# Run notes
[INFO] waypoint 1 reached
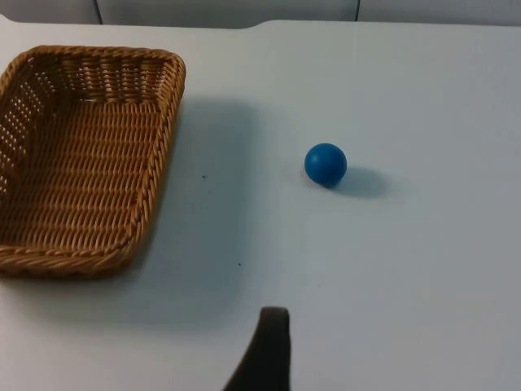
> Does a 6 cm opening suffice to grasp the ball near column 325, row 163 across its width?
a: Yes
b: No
a: Yes
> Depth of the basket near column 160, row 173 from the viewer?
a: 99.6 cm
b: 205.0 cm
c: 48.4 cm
c: 48.4 cm
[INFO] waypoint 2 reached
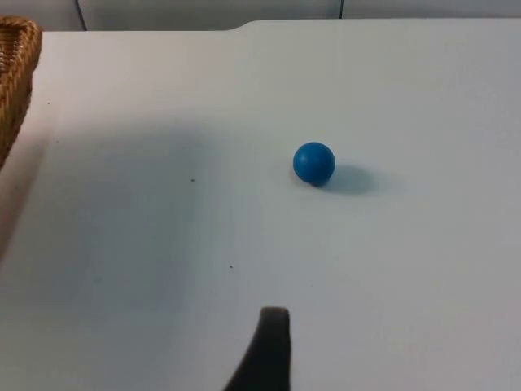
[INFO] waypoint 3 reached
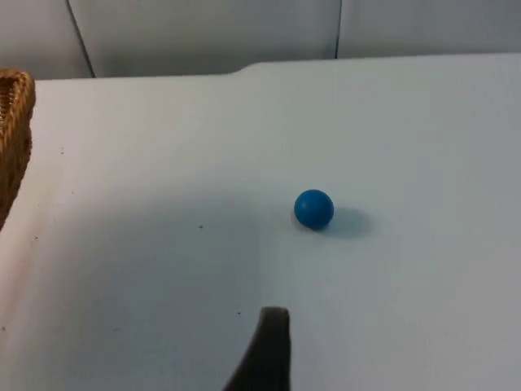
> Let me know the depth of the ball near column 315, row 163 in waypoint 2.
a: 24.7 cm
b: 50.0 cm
b: 50.0 cm
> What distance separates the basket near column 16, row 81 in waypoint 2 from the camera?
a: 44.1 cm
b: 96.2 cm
a: 44.1 cm
